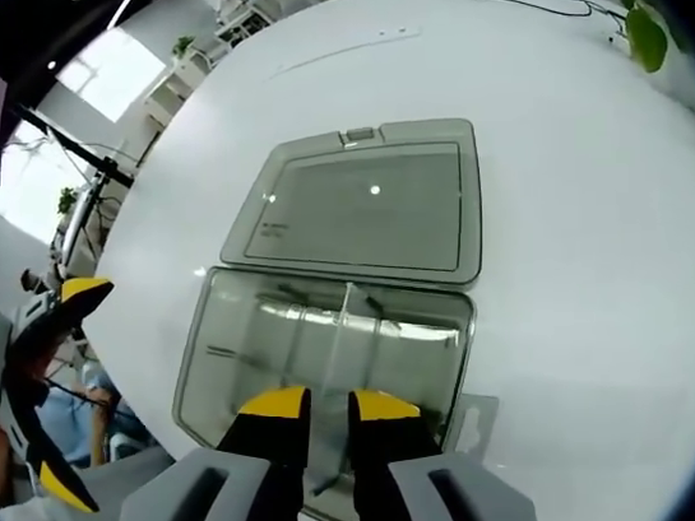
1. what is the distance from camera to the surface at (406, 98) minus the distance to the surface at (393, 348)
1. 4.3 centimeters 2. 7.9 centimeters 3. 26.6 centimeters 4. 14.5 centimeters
2
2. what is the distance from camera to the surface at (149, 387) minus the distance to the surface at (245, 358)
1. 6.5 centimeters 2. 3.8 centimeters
2
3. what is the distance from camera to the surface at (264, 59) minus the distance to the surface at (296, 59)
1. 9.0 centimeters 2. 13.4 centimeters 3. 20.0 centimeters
1
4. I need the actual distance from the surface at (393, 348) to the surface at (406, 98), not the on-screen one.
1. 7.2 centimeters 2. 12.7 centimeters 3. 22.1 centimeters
3
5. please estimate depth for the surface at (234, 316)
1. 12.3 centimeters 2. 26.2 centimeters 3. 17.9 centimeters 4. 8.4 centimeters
3
